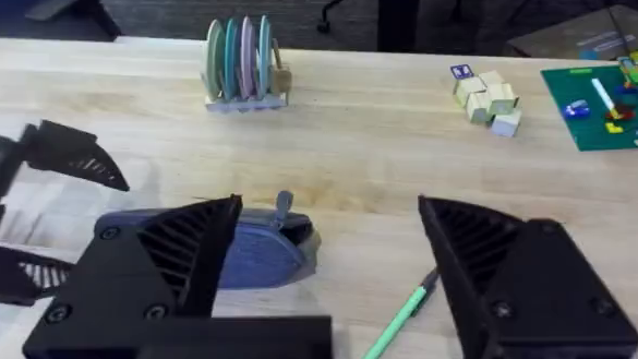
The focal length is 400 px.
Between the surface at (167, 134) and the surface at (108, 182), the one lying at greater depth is the surface at (167, 134).
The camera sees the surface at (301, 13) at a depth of 220.1 cm.
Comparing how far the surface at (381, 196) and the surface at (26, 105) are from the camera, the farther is the surface at (26, 105).
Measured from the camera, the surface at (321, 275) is 46.6 cm away.
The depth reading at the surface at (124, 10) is 235.1 cm.
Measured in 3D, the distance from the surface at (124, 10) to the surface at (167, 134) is 217.6 cm.
